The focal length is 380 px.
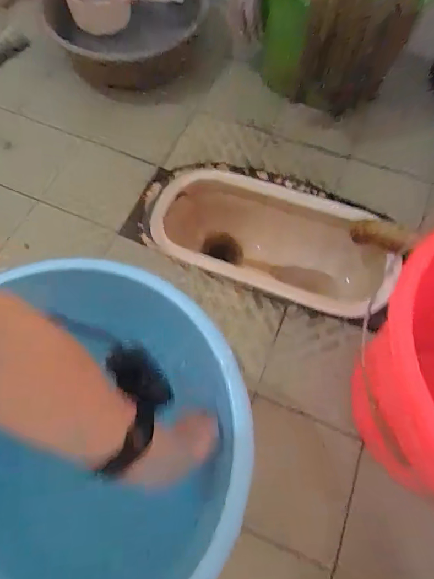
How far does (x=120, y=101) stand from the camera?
96.6 centimetres

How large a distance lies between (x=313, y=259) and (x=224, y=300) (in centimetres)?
28.6

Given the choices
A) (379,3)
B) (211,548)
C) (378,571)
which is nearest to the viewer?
(211,548)

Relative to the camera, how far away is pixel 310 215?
0.900 m

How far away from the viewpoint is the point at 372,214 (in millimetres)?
851

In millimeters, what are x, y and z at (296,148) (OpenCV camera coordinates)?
(199, -355, 963)

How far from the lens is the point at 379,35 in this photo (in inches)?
30.25

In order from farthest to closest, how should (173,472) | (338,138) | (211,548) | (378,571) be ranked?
(338,138)
(378,571)
(173,472)
(211,548)

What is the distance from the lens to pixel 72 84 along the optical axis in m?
0.950

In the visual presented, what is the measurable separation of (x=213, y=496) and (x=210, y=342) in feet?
0.471

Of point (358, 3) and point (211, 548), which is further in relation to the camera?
point (358, 3)

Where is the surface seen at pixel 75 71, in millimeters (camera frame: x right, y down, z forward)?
(-345, -531, 936)

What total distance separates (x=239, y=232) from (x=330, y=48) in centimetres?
44.4

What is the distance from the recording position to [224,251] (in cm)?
96.2

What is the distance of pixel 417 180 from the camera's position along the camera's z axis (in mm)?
920

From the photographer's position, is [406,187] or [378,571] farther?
[406,187]

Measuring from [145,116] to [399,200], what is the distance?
679mm

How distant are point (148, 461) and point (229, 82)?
908 millimetres

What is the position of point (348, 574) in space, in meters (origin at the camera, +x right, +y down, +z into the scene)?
(0.197, 0.424, 0.571)

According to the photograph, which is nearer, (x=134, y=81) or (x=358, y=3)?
(x=358, y=3)

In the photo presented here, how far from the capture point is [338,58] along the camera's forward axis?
837mm

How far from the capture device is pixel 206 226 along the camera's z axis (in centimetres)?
95.0

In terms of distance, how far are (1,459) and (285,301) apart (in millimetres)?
551
